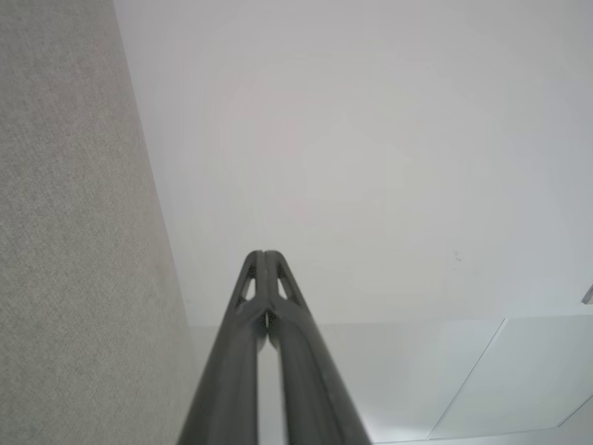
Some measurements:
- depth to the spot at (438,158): 47.9 cm
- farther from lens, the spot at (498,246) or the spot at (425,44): The spot at (498,246)
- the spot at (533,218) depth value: 55.4 cm
